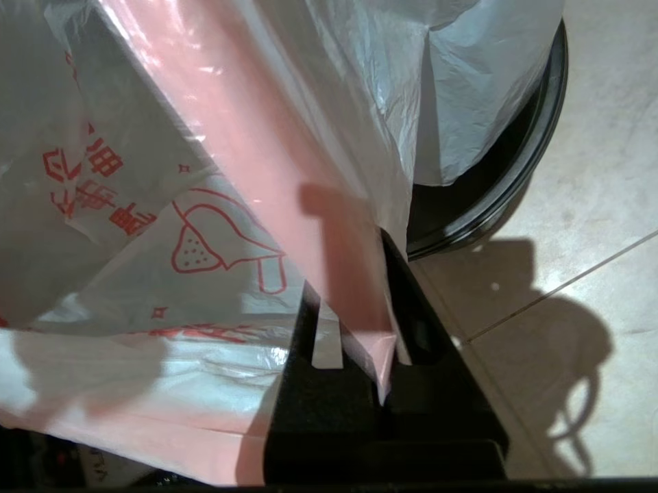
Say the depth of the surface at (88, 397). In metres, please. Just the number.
0.149

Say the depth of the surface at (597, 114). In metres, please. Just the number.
0.494

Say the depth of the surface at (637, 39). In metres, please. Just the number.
0.487

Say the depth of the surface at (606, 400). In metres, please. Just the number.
0.461

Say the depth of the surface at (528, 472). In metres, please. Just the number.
0.481

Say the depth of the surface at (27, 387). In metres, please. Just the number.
0.150

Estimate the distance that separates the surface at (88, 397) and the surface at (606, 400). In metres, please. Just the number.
0.496

